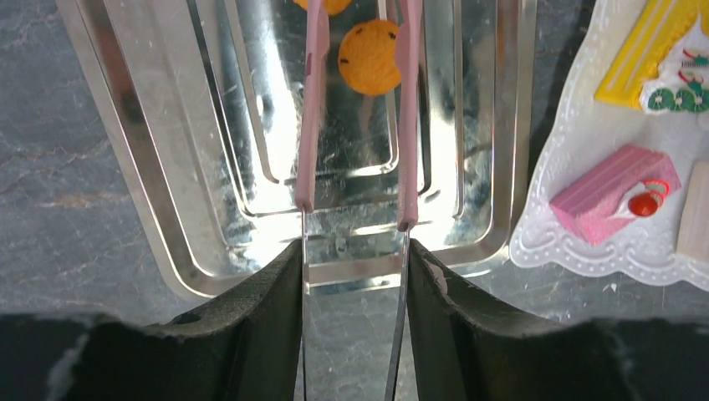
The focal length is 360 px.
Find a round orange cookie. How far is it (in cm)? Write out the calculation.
Position in the image: (365, 58)
Opposite edges: (366, 23), (371, 95)
Size in the image = √((371 - 366)² + (95 - 23)²) = 72 px
Physical size ≈ 4.0 cm
Depth = focal length × physical size / size in the image = 360 × 4.0 / 72 = 20.0 cm
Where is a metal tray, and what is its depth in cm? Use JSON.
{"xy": [193, 62], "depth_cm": 21.3}
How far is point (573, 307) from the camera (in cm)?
30.0
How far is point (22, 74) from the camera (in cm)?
21.1
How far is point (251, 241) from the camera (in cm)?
25.9
